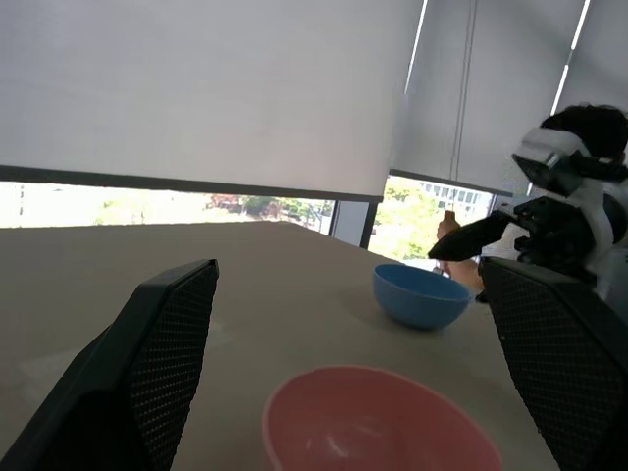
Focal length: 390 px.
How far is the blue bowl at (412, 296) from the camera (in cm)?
49.5
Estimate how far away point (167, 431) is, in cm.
7.1
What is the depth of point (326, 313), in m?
0.50
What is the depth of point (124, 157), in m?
0.77
